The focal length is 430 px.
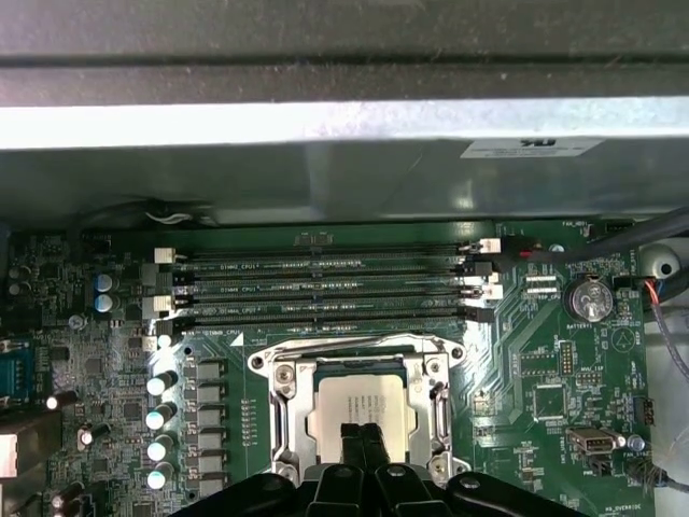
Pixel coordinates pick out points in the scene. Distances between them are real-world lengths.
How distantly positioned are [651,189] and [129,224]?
0.693ft

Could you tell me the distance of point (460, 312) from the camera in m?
0.201

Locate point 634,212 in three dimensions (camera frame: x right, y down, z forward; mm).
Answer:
(140, -25, 203)

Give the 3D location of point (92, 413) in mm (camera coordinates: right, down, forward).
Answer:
(-115, 68, 191)

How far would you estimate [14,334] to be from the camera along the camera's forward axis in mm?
190

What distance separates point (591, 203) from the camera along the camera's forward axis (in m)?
0.178

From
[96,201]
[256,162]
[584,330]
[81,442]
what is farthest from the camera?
[584,330]

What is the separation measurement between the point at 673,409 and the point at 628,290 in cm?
7.2

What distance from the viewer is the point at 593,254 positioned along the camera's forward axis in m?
0.149

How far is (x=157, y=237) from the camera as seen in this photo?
0.197 metres

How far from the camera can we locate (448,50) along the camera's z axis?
53 millimetres

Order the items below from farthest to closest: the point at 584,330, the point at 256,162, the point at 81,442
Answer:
the point at 584,330 > the point at 81,442 > the point at 256,162

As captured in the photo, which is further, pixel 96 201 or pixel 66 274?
pixel 66 274

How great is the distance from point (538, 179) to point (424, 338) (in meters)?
0.094

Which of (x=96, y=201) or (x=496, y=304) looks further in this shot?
(x=496, y=304)

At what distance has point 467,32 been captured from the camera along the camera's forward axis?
0.053 metres

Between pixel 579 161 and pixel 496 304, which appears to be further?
pixel 496 304

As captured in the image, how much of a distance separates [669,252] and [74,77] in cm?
27.2

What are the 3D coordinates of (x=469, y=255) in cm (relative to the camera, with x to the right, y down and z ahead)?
(5.8, -0.4, 19.8)

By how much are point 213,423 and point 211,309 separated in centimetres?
5.1

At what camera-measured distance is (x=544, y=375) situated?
20.4 cm

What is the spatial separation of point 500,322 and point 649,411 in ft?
0.273

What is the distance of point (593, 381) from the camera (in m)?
0.206
